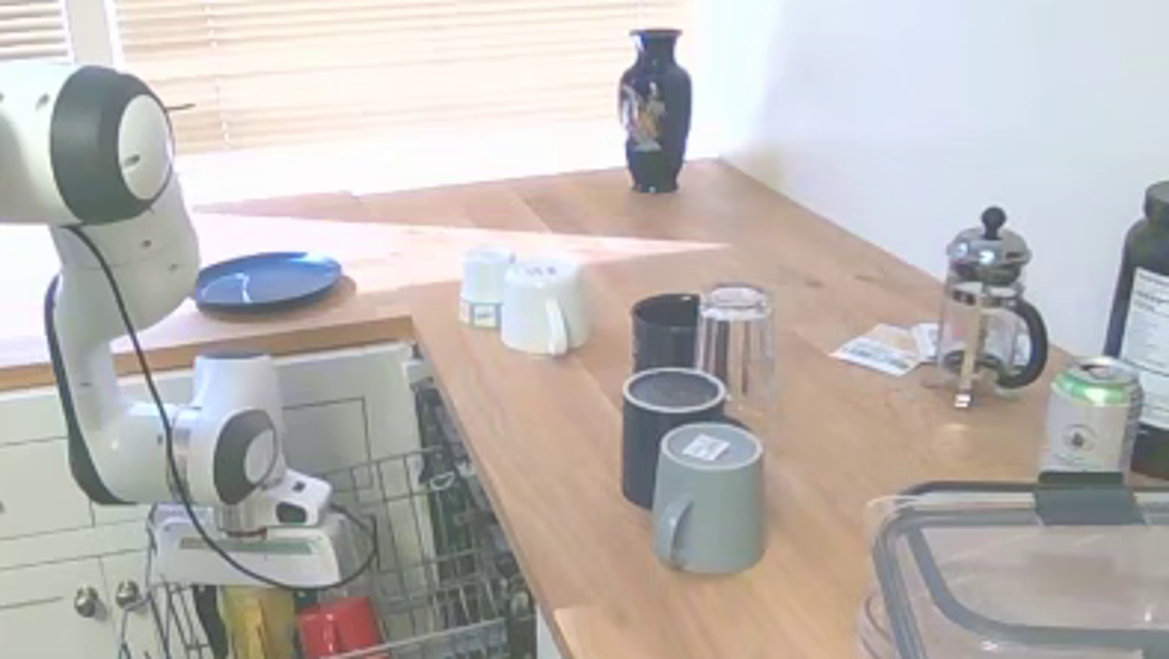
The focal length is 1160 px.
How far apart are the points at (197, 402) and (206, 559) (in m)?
0.215
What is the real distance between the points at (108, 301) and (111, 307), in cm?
0.7
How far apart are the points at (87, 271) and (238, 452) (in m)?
0.236
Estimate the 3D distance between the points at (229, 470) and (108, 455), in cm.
11.3
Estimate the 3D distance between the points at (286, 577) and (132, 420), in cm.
24.8
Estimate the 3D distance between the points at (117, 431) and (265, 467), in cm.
14.0
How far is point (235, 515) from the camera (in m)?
1.163
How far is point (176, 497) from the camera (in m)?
1.071
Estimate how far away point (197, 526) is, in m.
1.203
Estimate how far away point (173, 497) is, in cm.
107.2
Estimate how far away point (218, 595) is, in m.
1.244
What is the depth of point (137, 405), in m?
1.092
